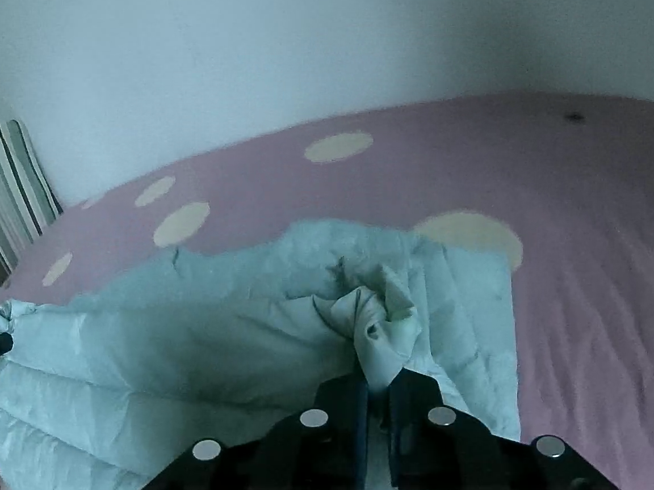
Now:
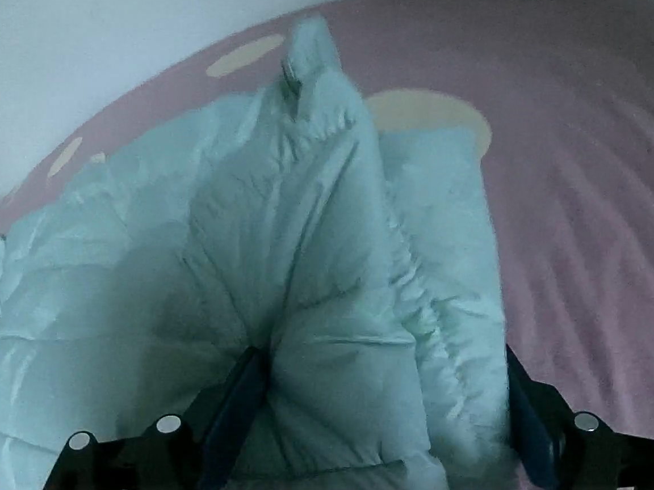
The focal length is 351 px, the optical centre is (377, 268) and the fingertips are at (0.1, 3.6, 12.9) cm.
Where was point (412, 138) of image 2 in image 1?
[470, 256]
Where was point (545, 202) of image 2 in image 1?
[550, 301]
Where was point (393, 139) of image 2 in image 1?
[458, 256]
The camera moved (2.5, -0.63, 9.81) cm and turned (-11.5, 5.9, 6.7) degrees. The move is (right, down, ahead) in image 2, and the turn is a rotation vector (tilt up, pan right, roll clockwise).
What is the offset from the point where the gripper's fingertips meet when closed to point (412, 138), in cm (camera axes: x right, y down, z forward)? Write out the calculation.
Same point in image 1: (470, 256)
Lens distortion: too large to triangulate
Depth ~ 14.5 cm
Right of the camera ~ 1.5 cm
Down from the camera ~ -5.7 cm
Offset = (right, down, depth) - fingertips = (1.5, -5.7, 14.5) - (0.1, 3.6, 12.9) = (1.4, -9.3, 1.6) cm
Would the fingertips close on that exact spot? no
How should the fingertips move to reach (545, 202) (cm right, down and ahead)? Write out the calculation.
Same point in image 1: (550, 301)
Lens distortion: too large to triangulate
Depth ~ 13.6 cm
Right of the camera ~ 7.2 cm
Down from the camera ~ -2.8 cm
Offset = (right, down, depth) - fingertips = (7.2, -2.8, 13.6) - (0.1, 3.6, 12.9) = (7.1, -6.4, 0.7) cm
Would the fingertips close on that exact spot? no
